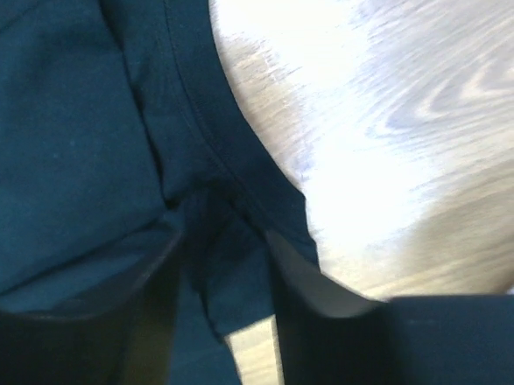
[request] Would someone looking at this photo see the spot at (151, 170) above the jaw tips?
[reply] yes
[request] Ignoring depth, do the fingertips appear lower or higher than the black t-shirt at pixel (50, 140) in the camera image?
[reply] lower
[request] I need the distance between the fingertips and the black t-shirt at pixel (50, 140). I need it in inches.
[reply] 4.3 inches
